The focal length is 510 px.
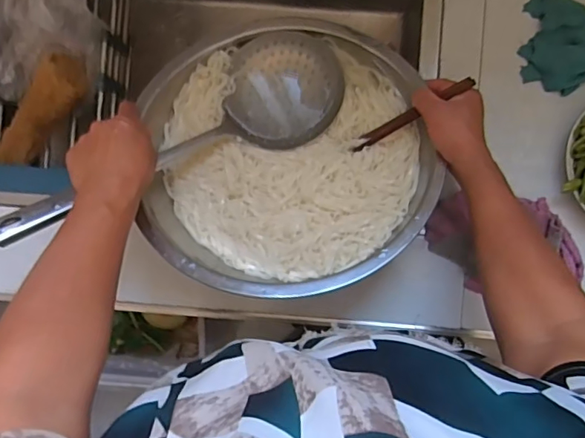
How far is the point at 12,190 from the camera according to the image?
29.01 inches

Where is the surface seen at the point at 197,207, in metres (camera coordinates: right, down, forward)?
(-0.106, -0.012, 0.600)

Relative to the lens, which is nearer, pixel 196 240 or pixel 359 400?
pixel 359 400

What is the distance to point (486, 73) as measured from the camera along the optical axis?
611 millimetres

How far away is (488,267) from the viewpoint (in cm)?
43.3

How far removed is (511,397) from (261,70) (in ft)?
1.62

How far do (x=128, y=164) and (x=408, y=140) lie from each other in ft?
0.99

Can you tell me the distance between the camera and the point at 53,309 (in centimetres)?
38.2

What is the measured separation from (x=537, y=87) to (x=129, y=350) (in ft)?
2.54

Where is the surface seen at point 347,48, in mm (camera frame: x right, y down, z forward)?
(69, -203, 613)

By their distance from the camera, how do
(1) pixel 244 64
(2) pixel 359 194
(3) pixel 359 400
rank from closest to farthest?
(3) pixel 359 400 < (2) pixel 359 194 < (1) pixel 244 64

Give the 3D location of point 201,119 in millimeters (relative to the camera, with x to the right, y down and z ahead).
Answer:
(-104, -115, 617)

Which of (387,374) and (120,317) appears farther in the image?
(120,317)

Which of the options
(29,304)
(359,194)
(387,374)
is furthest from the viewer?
(359,194)

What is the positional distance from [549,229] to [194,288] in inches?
17.05

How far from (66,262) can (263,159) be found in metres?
0.26

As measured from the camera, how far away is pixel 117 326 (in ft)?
3.02

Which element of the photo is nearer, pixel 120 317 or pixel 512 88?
pixel 512 88

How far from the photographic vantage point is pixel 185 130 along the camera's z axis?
2.024 ft

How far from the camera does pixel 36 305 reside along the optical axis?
0.38 meters

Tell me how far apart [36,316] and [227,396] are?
161 mm

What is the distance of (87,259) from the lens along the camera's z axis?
423 mm

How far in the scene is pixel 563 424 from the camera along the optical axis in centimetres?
22.1
